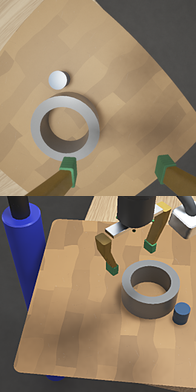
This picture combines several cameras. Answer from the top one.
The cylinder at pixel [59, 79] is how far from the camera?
0.231m.

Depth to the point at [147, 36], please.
0.974m.

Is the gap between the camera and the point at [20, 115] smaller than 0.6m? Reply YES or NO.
YES.

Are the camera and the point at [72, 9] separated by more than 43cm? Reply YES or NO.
NO.

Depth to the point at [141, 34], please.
0.972m.

